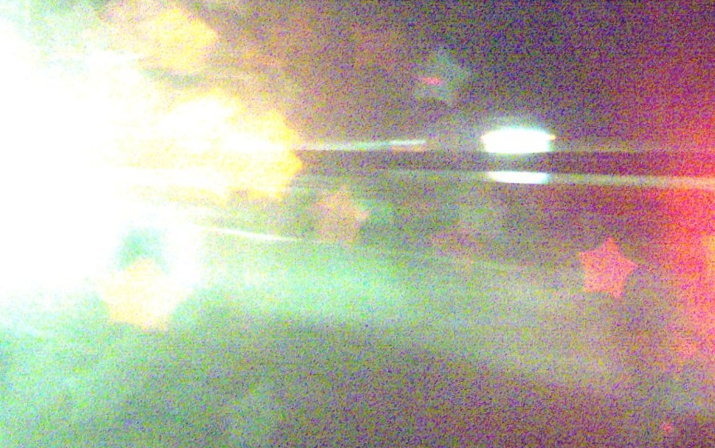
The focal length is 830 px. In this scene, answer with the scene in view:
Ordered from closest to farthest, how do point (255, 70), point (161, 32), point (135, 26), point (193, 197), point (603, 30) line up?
point (193, 197)
point (255, 70)
point (603, 30)
point (161, 32)
point (135, 26)

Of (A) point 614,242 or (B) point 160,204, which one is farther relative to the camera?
(B) point 160,204

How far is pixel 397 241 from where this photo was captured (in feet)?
34.9

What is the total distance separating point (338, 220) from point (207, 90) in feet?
57.6

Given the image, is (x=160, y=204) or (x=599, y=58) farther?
(x=599, y=58)

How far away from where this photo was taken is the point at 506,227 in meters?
10.9

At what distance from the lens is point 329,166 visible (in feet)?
40.6

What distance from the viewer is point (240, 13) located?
162 feet

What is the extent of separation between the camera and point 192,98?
1171 inches

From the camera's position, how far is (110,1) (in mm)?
64364

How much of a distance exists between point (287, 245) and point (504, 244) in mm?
3188

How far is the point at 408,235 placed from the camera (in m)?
11.1

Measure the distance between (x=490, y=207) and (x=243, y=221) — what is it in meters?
5.15

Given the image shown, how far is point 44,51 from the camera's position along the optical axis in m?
81.0

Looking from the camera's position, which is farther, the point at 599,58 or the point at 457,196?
the point at 599,58

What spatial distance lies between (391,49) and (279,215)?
1159 inches

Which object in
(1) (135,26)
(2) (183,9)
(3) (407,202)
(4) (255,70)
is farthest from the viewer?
(1) (135,26)

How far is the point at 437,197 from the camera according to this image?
10.5 meters

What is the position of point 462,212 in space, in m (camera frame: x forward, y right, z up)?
(11.94, 1.51, 0.15)

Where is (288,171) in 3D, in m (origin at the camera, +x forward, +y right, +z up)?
(15.23, -1.19, 0.92)

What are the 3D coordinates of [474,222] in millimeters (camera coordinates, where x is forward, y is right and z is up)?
(11270, 1581, 1)

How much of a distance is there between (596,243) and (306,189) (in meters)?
4.75

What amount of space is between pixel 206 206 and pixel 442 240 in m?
5.73
